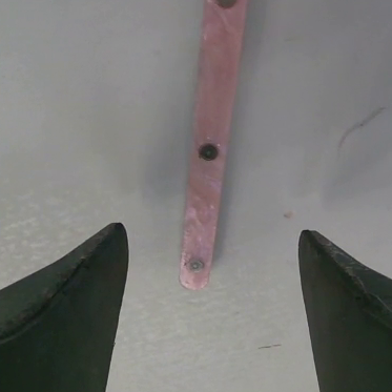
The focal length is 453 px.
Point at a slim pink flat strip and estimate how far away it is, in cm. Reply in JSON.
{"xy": [215, 113], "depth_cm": 14.0}
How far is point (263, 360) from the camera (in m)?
0.202
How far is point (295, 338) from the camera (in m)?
0.195
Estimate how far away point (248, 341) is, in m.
0.196
